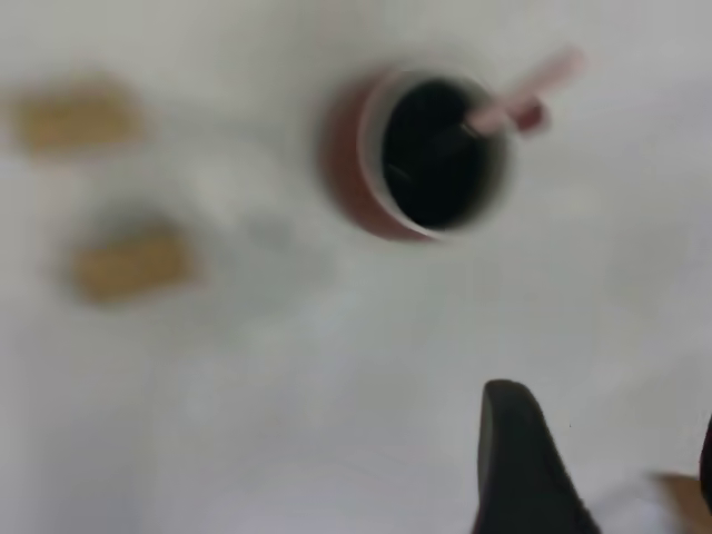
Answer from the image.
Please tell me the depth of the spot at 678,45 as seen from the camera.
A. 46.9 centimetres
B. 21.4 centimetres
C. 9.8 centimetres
A.
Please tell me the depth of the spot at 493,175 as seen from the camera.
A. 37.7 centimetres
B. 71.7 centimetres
A.
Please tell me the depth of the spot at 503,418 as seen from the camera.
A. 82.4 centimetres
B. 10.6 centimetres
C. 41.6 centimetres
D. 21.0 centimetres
B.
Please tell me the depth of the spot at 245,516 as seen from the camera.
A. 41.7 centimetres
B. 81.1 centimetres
A.
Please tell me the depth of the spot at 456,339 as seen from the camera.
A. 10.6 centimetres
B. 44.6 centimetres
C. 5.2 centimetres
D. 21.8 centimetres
B.
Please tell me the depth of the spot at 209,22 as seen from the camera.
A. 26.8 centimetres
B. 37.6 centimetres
B.
